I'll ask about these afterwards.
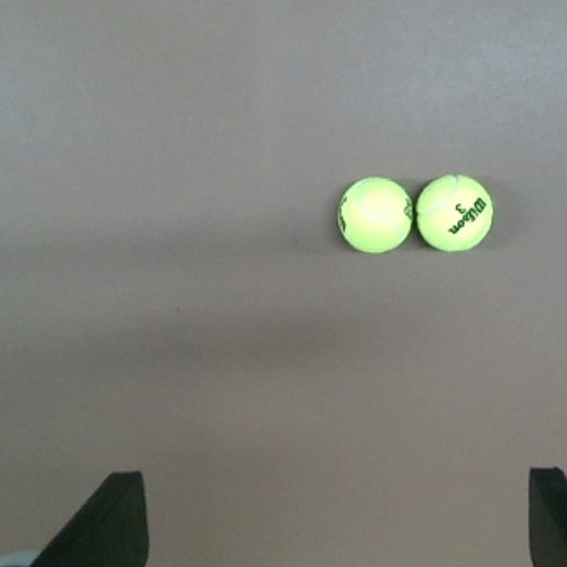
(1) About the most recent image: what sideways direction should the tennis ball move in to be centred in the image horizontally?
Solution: left
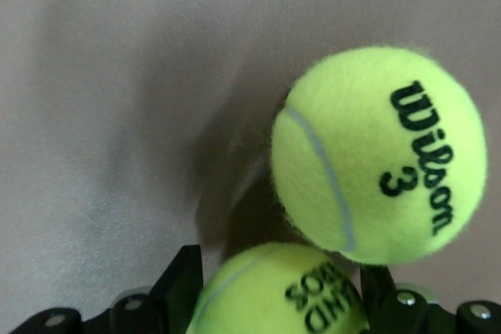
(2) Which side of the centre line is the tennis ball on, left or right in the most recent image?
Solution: right
